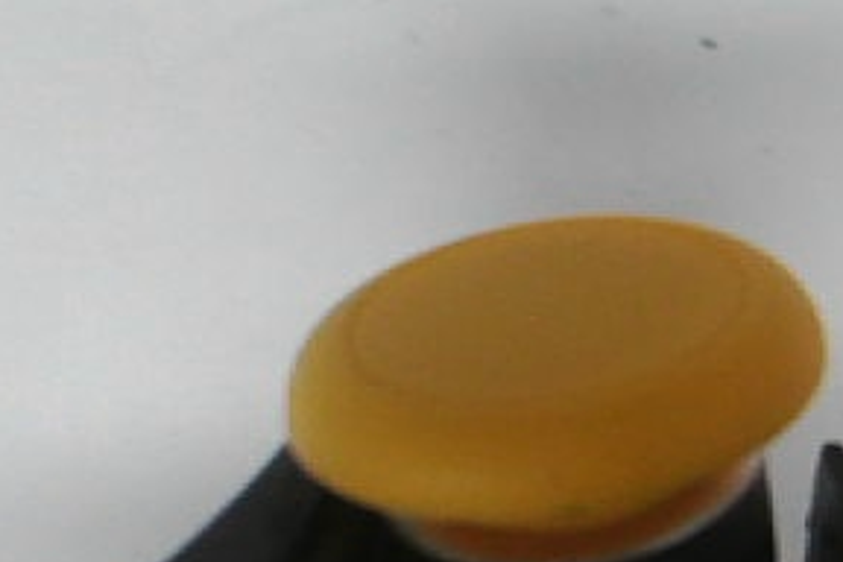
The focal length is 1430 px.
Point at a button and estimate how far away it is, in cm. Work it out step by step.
Pixel: (548, 373)
Edge pixels: (294, 374), (821, 374)
Apparent span = 821 - 294 = 527 px
Actual span ≈ 3.9 cm
Distance from the camera = focal length × actual span / apparent span = 1430 × 3.9 / 527 = 10.6 cm
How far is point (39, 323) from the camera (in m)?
0.19
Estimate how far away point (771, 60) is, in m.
0.19
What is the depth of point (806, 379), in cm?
10.8
